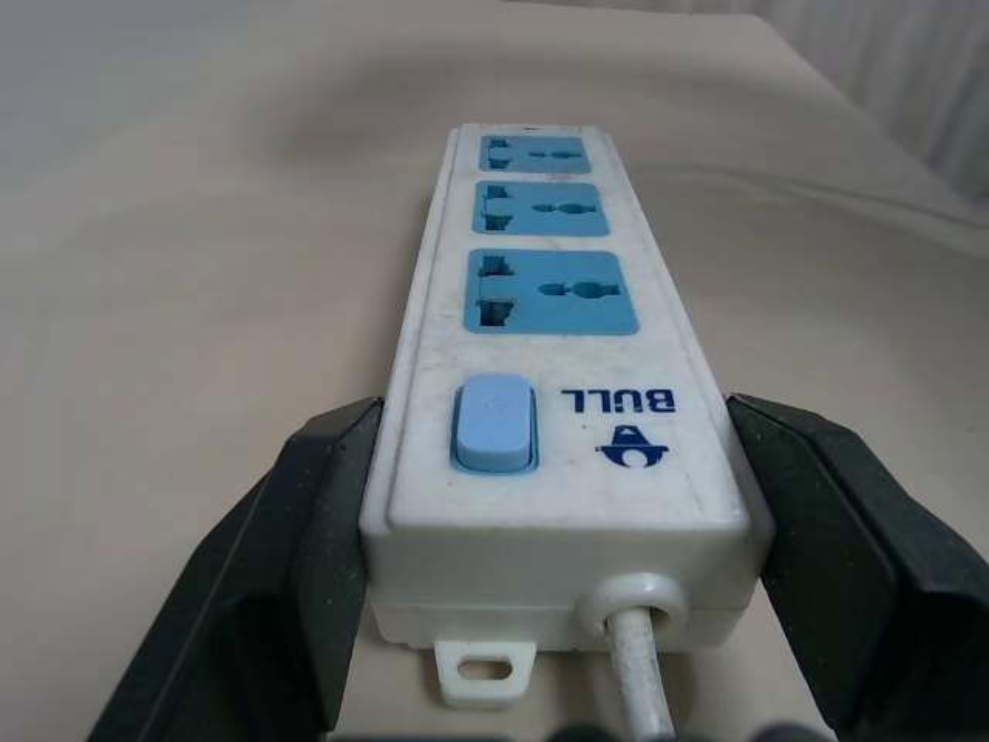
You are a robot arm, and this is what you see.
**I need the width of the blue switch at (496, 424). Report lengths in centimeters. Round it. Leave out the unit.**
1

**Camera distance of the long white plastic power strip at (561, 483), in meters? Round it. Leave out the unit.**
0.09

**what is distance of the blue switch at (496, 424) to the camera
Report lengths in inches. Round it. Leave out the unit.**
4

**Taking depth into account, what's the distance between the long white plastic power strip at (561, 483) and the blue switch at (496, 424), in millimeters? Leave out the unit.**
13

